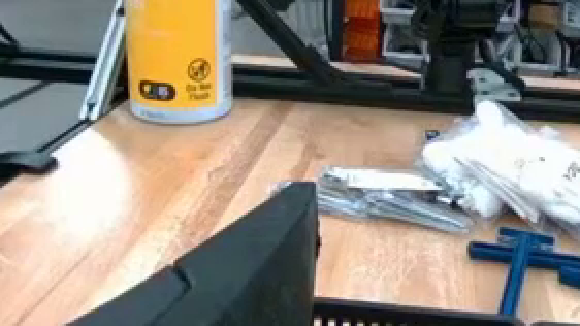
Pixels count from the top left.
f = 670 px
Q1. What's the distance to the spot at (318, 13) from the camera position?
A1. ~2973 mm

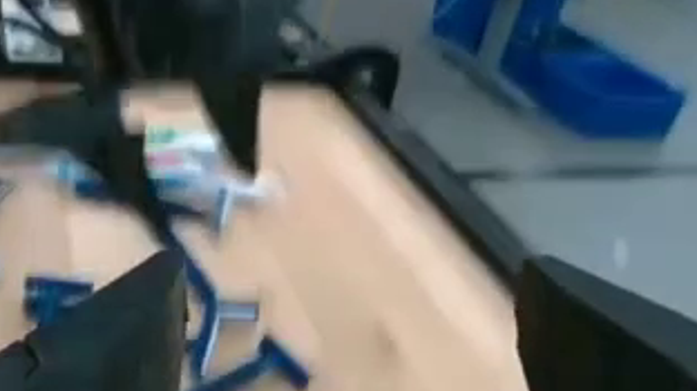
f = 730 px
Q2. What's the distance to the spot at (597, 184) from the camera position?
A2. ~2703 mm

